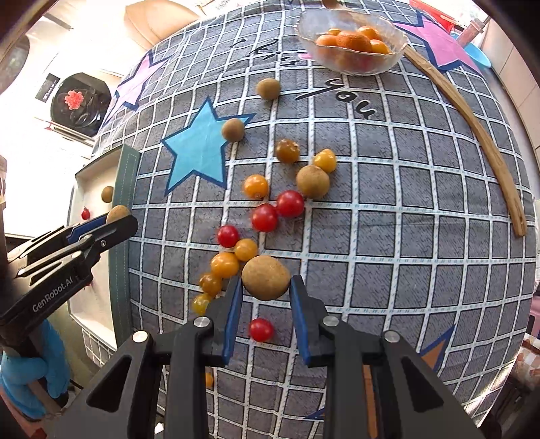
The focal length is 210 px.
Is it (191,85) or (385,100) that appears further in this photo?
(191,85)

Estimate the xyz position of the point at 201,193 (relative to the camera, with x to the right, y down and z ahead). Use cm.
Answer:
(-6.7, -3.9, 21.0)

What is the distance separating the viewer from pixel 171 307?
0.209 metres

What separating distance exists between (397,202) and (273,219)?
0.357 ft

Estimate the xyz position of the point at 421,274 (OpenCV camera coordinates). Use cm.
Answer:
(13.3, 3.7, 13.8)

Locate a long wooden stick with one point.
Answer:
[479, 135]

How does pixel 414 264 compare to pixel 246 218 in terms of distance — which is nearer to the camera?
pixel 414 264

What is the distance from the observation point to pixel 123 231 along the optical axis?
0.142m

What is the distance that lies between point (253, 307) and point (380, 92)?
256 mm

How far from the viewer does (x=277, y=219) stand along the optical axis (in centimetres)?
17.1

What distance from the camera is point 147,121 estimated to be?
263 millimetres

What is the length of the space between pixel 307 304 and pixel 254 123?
0.187m

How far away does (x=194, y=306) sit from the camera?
0.181 m

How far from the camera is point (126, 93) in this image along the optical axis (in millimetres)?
320

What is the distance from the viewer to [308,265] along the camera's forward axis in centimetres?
16.9

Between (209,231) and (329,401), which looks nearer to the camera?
(329,401)

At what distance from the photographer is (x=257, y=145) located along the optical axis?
0.197 metres

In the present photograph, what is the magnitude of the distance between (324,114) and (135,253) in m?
0.279
